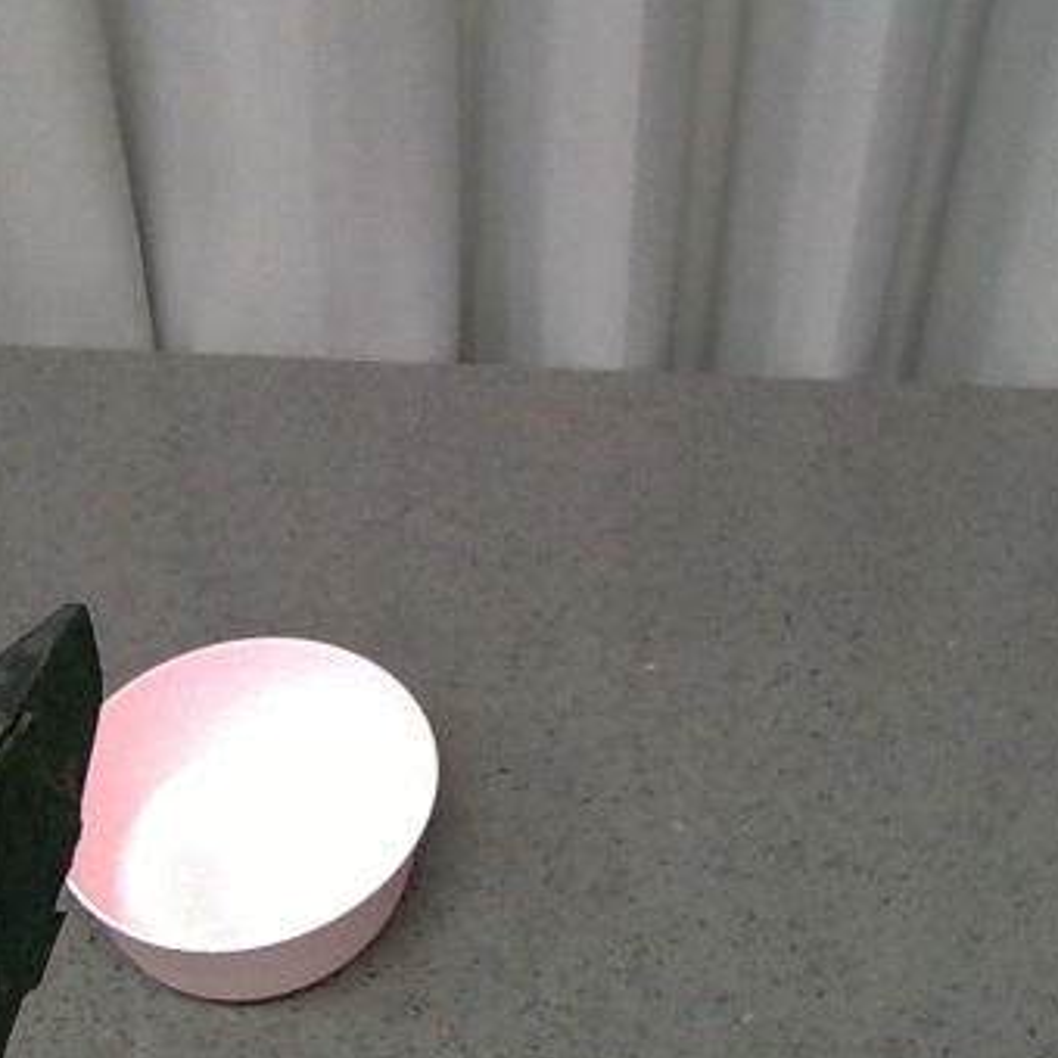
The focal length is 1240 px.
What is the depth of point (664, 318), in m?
0.70
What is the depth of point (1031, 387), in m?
0.69
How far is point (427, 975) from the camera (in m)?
0.38
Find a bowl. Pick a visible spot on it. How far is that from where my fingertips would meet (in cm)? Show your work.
Where the fingertips would meet: pixel (578, 636), depth ≈ 10.0 cm
Bowl: pixel (262, 785), depth ≈ 44.2 cm
Forward = object depth − fingertip depth = 44.2 − 10.0 = 34.2 cm
Right of the fingertips ≈ -8.6 cm
Down from the fingertips ≈ 13.1 cm
Total distance = √(forward² + right² + down²) = √(34.2² + (-8.6)² + 13.1²) = 37.6 cm
